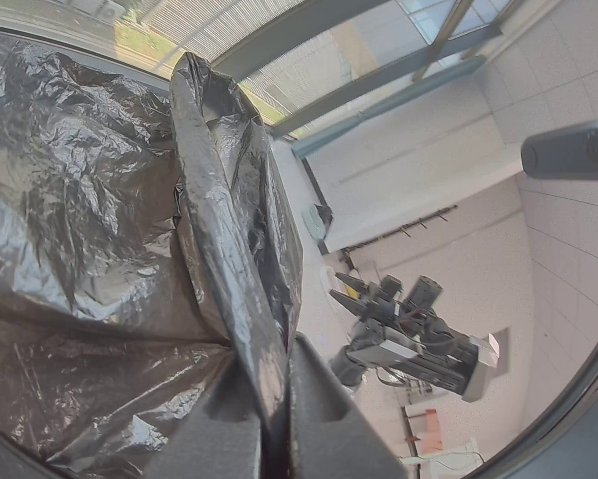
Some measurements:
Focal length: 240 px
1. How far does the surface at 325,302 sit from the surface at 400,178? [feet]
~6.9 ft
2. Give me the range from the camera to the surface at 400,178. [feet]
~10.3 ft
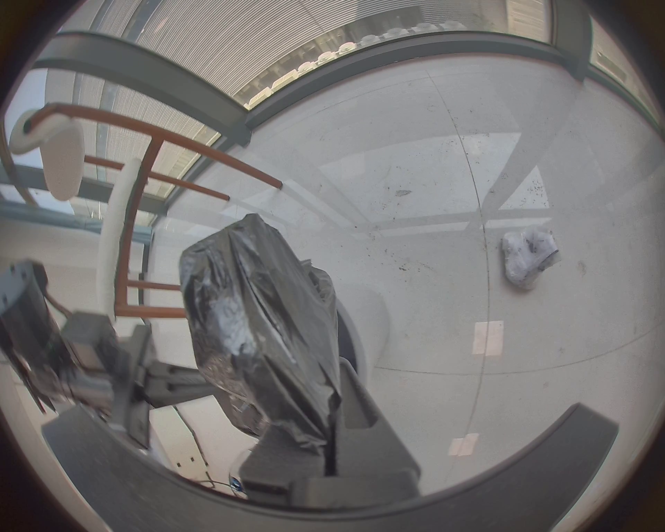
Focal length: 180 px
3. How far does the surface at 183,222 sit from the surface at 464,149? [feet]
~5.1 ft
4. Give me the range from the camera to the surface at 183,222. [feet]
~3.4 ft
